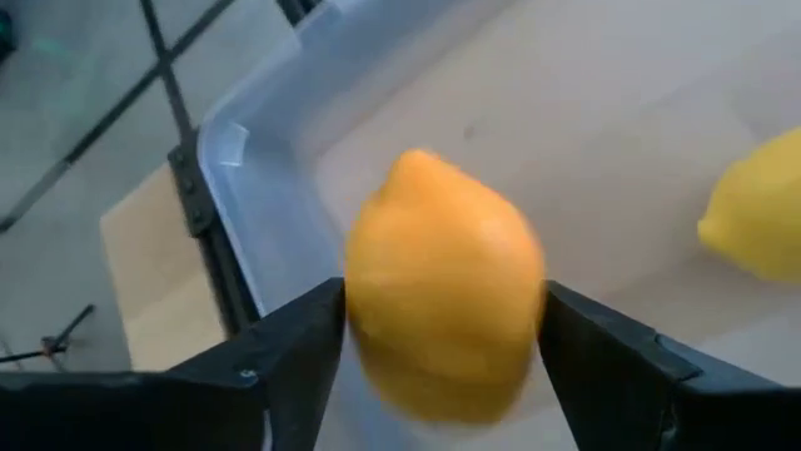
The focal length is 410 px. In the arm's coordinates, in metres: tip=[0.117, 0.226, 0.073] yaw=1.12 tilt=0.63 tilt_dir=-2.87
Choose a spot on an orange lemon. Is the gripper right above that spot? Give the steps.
Orange lemon: pixel (444, 301)
Where the gripper would land: (441, 300)
Offset right in the picture ≈ 0.009 m
Offset up in the picture ≈ 0.002 m
Picture right, in the arm's axes = (cos(yaw), sin(yaw)) = (cos(1.12), sin(1.12)) = (0.436, 0.900)
Picture up, in the arm's axes = (-sin(yaw), cos(yaw)) = (-0.900, 0.436)
Move = offset right × picture right + offset up × picture up = 0.009 × (0.436, 0.900) + 0.002 × (-0.900, 0.436) = (0.002, 0.009) m
Goal = tip + move = (0.117, 0.226) + (0.002, 0.009) = (0.119, 0.235) m
Distance to move = √(0.002² + 0.009²) = 0.009 m
Lined up (within 0.02 m)? 0.009 < 0.02, so yes
